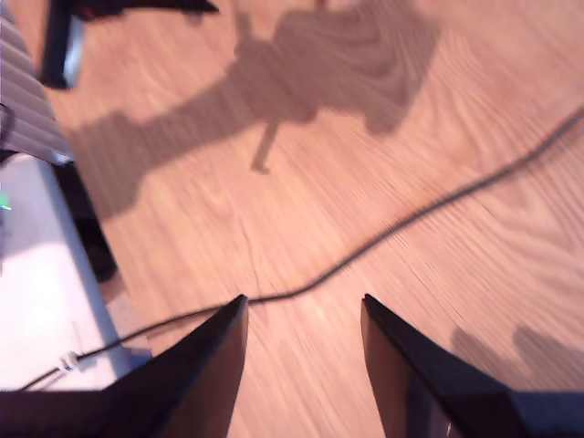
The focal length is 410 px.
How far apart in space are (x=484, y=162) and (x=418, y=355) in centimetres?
22.3

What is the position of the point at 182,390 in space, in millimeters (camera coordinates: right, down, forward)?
(-22, 33, 79)

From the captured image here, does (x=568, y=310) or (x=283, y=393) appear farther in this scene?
(x=283, y=393)

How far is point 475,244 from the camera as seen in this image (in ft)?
0.887

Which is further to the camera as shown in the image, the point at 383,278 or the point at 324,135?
the point at 324,135

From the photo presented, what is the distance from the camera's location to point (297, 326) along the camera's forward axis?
0.983 ft

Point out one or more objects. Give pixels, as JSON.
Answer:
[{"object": "cable", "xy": [411, 220]}]

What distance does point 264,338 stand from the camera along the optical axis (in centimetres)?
30.6

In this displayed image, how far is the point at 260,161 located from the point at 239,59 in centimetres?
10.2

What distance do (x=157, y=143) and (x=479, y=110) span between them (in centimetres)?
27.3

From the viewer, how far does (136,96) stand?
1.339 feet

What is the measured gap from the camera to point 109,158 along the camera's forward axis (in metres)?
0.403

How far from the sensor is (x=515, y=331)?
0.824 ft

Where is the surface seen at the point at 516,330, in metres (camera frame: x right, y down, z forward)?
(0.132, 0.067, 0.251)

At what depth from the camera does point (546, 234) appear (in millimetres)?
257

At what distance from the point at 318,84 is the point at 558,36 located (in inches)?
6.72

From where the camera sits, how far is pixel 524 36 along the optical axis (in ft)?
0.949

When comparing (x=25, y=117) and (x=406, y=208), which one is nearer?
(x=406, y=208)
